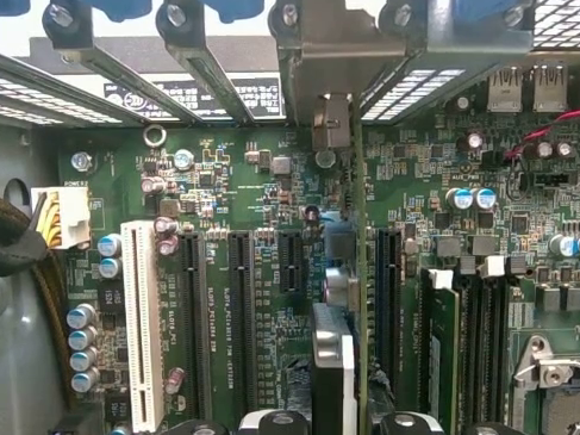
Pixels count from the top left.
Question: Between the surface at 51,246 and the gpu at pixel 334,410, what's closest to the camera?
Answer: the gpu at pixel 334,410

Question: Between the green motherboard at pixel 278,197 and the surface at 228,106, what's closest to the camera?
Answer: the surface at 228,106

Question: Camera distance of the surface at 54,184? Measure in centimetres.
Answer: about 19.8 centimetres

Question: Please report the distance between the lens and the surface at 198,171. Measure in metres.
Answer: about 0.197 metres

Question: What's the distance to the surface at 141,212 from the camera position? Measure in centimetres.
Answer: about 19.9 centimetres

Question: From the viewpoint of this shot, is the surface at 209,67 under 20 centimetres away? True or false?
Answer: true

